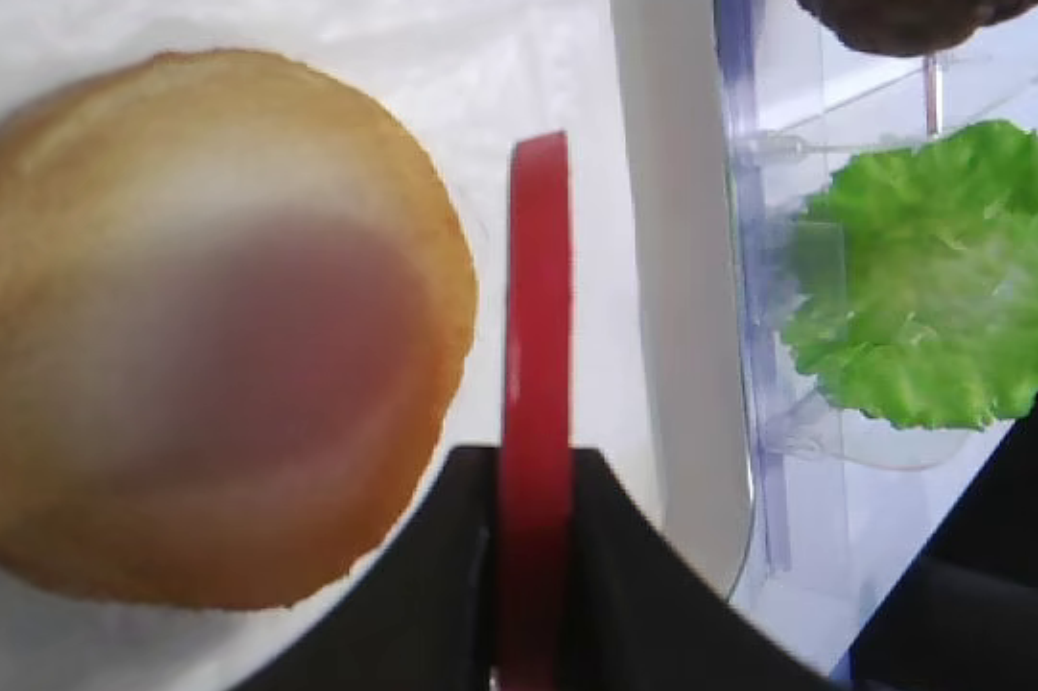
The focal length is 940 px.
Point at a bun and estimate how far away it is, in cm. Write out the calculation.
Pixel: (190, 288)
Opposite edges: (192, 54), (192, 605)
Apparent span = 605 - 54 = 551 px
Real span: about 8.6 cm
Distance = focal length * real span / apparent span = 940 * 8.6 / 551 = 14.7 cm
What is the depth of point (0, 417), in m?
0.128
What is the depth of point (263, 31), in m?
0.168
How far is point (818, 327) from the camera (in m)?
0.325
